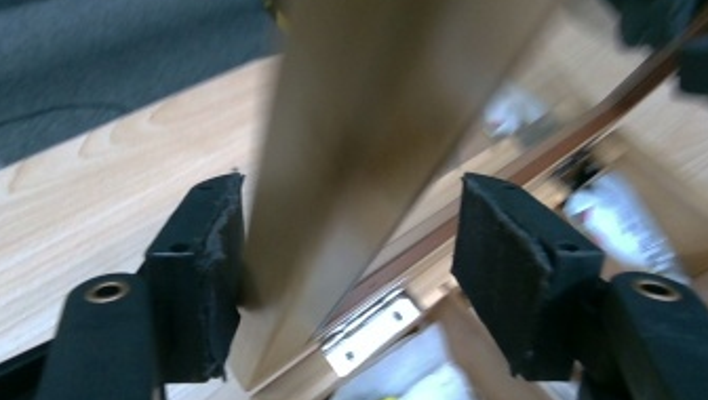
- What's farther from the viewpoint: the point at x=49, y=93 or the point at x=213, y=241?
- My answer is the point at x=49, y=93.
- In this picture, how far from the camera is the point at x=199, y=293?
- That's 7.5 centimeters.
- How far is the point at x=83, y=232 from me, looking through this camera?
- About 23.1 centimeters.
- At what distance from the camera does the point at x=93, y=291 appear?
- The depth is 6.9 centimeters.
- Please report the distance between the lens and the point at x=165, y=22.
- Roughly 137.9 centimeters.
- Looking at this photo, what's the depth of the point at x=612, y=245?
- About 22.3 centimeters.
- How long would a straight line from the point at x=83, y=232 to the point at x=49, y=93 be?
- 113.9 centimeters or so.
